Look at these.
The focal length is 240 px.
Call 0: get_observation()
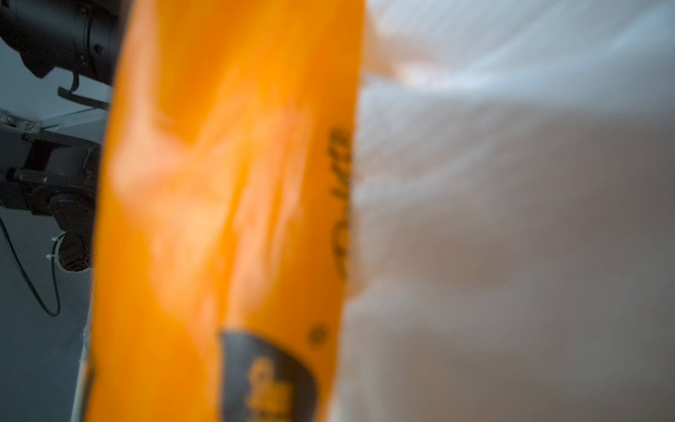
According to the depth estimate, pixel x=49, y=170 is 237 mm from the camera.
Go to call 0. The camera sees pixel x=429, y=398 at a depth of 79 mm.
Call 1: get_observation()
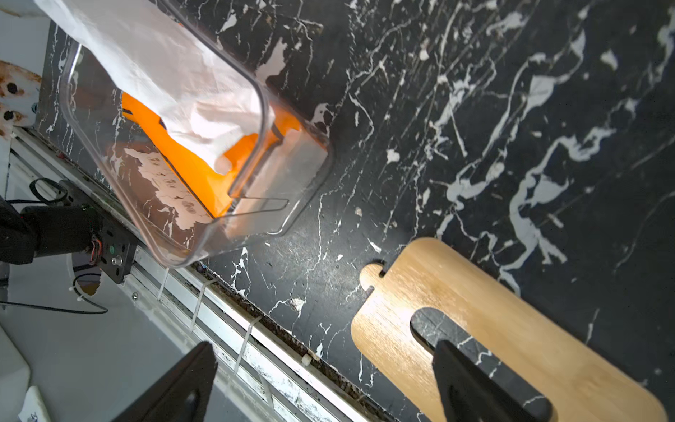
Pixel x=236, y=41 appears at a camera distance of 253 mm.
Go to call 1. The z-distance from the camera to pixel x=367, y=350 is 203 mm.
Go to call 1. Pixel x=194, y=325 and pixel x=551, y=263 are 349 mm apart.
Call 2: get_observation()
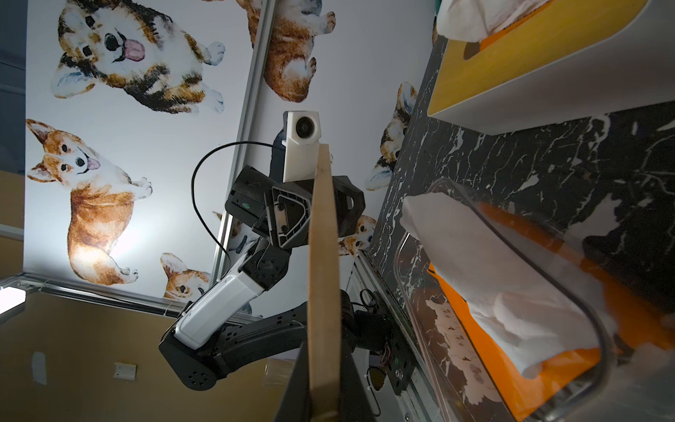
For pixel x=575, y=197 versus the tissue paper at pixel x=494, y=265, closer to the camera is the tissue paper at pixel x=494, y=265.
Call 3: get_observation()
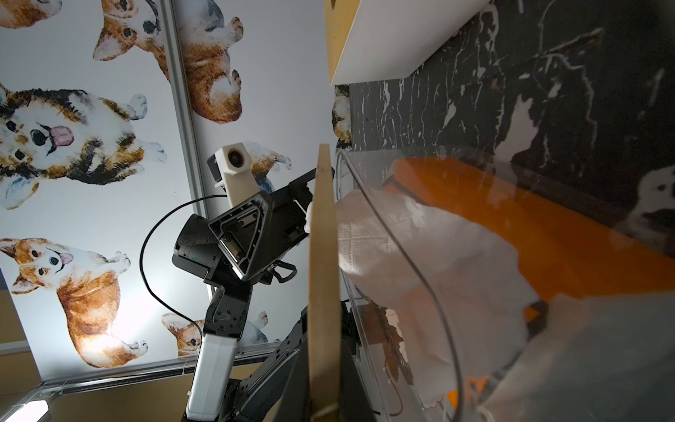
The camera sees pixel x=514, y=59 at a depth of 163 mm.
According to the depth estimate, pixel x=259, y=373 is 425 mm from the camera.
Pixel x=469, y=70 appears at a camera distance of 202 mm.
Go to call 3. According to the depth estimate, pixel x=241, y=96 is 614 mm from the camera.
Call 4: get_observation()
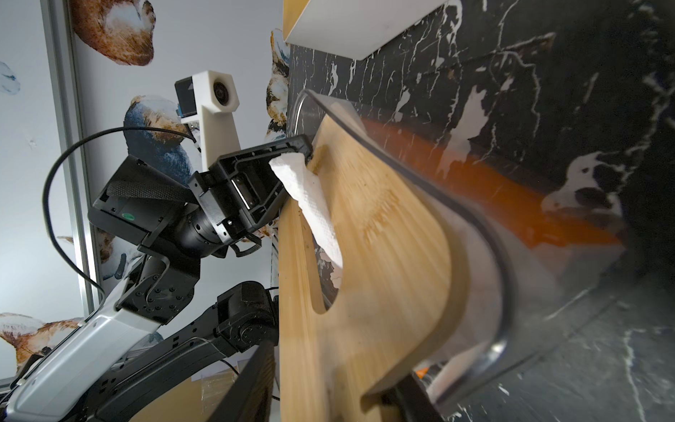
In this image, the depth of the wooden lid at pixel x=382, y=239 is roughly 88 mm.
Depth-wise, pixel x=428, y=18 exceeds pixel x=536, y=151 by 67 mm.
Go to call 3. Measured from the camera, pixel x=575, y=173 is 134 mm away.
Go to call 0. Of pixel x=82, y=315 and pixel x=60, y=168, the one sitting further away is pixel x=82, y=315.
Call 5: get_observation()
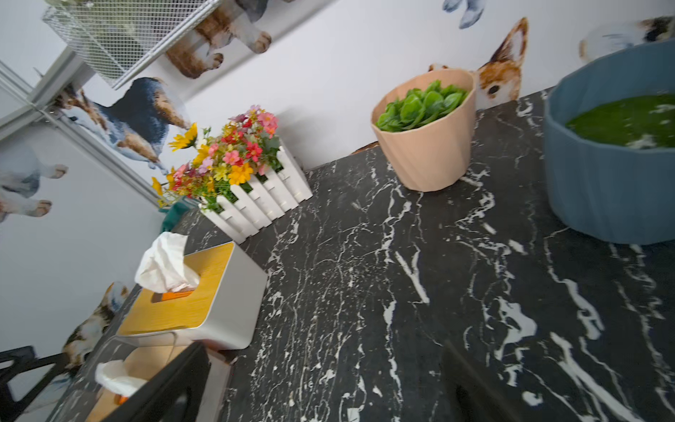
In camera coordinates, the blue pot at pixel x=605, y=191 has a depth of 203 mm.
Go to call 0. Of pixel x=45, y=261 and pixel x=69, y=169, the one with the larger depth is pixel x=45, y=261.
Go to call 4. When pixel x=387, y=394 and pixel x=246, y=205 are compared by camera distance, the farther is pixel x=246, y=205.
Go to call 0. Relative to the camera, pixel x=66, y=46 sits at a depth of 165 mm.
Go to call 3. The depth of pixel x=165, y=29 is 542 mm.
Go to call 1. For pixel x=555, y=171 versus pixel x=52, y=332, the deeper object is pixel x=52, y=332.
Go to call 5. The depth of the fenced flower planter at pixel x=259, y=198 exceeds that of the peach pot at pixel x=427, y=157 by 171 mm.
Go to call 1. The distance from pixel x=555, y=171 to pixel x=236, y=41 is 302 mm.
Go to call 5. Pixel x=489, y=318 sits 258 mm from the camera.
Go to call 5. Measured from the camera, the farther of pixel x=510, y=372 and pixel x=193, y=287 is pixel x=193, y=287.
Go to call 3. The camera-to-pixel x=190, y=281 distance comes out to 672 mm.
